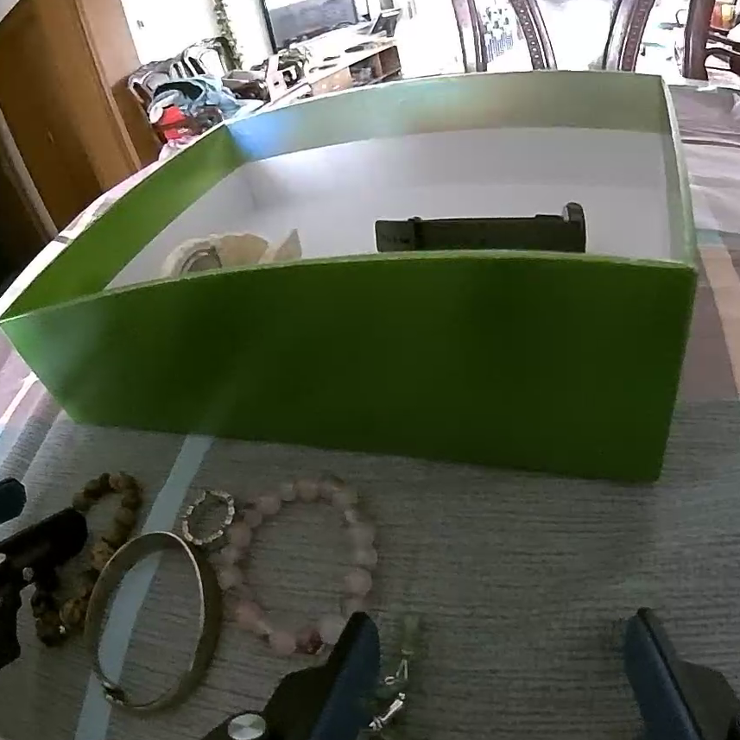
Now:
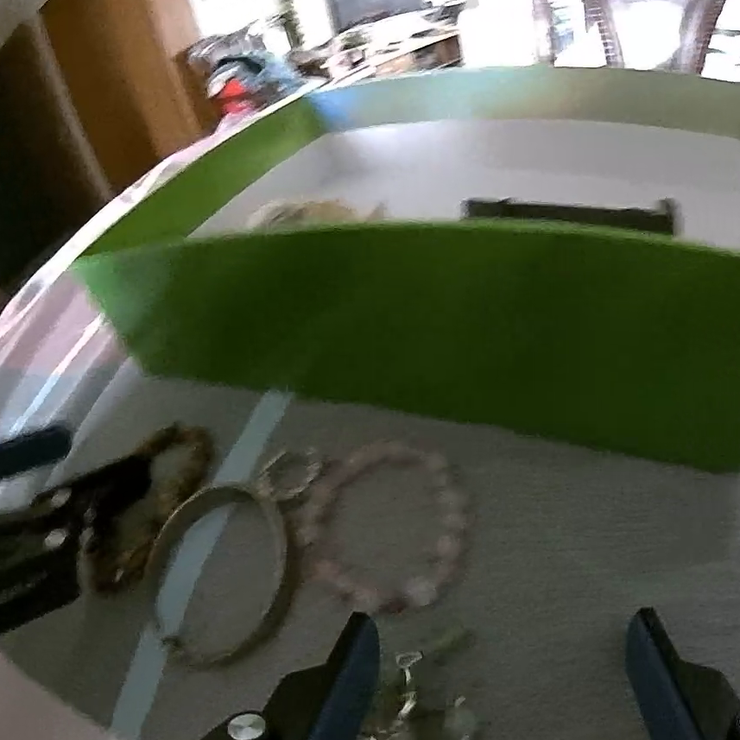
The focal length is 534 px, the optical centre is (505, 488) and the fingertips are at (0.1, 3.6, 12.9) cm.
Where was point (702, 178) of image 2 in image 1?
[616, 176]
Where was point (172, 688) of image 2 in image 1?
[118, 737]
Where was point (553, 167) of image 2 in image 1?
[471, 178]
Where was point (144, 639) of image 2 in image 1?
[90, 690]
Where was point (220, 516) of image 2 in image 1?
[150, 564]
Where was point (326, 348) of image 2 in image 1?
[245, 388]
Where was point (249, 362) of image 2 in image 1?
[174, 406]
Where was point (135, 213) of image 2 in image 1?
[57, 263]
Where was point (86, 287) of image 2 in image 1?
[17, 341]
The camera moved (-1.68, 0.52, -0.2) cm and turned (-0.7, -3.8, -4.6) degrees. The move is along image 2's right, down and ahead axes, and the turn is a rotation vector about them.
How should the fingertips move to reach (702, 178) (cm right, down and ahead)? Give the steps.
Match in image 1: (616, 176)
Lens distortion: too large to triangulate
Depth by eye ≈ 24.5 cm
Right of the camera ≈ 11.0 cm
Down from the camera ≈ -17.3 cm
Offset = (right, down, depth) - fingertips = (11.0, -17.3, 24.5) - (0.1, 3.6, 12.9) = (10.9, -20.9, 11.6) cm
Would closing now pinch that exact spot? no
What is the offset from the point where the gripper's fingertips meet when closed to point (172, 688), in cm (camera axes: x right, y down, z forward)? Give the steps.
Match in image 1: (118, 737)
Lens distortion: too large to triangulate
Depth by eye ≈ 13.0 cm
Right of the camera ≈ -10.1 cm
Down from the camera ≈ 6.0 cm
Offset = (right, down, depth) - fingertips = (-10.1, 6.0, 13.0) - (0.1, 3.6, 12.9) = (-10.2, 2.4, 0.1) cm
Would closing now pinch that exact spot? no
